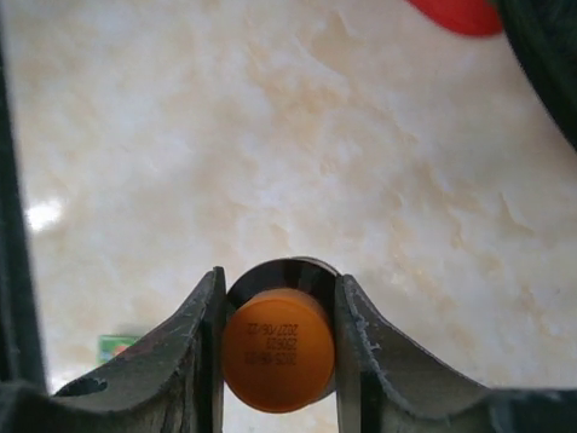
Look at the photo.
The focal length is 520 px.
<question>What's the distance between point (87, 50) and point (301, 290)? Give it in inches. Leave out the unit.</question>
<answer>12.6</answer>
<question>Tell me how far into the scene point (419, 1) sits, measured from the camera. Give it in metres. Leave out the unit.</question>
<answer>0.301</answer>
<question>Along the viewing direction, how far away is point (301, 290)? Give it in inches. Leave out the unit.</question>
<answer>5.3</answer>
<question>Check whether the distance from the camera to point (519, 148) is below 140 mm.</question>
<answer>Nope.</answer>
